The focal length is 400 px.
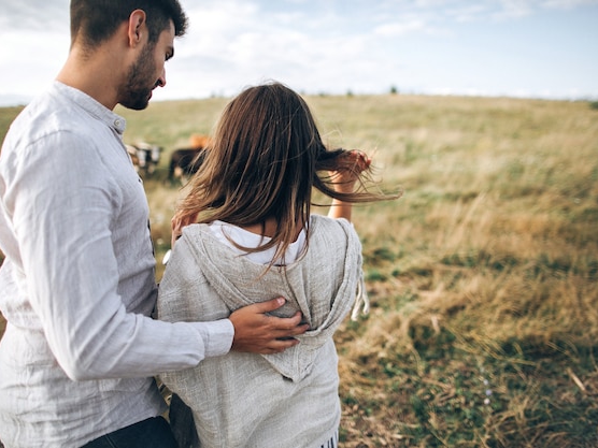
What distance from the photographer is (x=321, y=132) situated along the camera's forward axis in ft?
5.45

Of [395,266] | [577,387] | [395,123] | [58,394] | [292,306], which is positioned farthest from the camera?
[395,123]

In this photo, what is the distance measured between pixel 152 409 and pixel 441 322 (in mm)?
2965

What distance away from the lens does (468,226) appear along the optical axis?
5693 mm

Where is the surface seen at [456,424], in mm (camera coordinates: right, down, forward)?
(1060, 1353, 2687)

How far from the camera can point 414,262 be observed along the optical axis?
4781mm

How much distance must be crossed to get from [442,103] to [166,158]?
68.3 ft

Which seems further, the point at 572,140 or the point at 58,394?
the point at 572,140

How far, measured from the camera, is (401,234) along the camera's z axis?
5676mm

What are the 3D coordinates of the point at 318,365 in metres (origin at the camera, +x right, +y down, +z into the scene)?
(0.08, 0.54, 1.52)

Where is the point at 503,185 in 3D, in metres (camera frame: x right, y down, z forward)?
(3.87, -0.73, 7.54)

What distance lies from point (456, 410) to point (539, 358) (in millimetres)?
963

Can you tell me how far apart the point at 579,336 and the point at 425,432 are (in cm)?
166

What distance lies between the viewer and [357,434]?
2.72 m

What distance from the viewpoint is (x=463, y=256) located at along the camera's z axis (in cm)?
486

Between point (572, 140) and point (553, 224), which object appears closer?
point (553, 224)

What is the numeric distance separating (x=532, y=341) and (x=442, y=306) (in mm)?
783

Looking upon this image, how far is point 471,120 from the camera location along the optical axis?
17.6 m

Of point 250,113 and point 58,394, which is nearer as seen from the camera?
point 58,394

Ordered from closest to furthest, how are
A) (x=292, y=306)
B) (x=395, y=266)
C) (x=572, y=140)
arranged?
1. (x=292, y=306)
2. (x=395, y=266)
3. (x=572, y=140)

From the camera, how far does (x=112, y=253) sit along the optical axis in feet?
3.13

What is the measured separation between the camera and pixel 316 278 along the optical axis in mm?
1374

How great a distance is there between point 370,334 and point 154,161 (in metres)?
7.49
